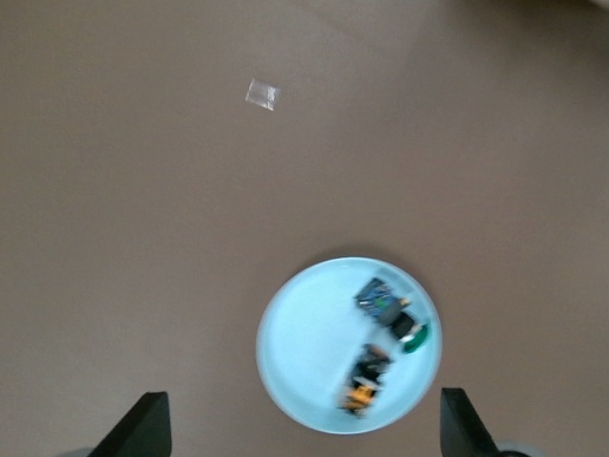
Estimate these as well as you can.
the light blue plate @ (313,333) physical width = 18.6 cm
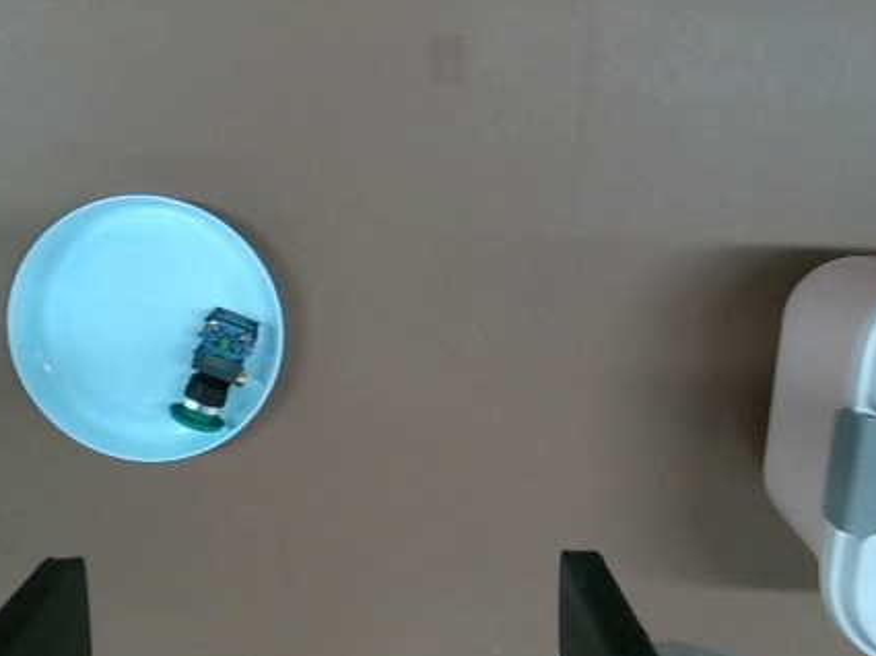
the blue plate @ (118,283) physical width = 18.4 cm
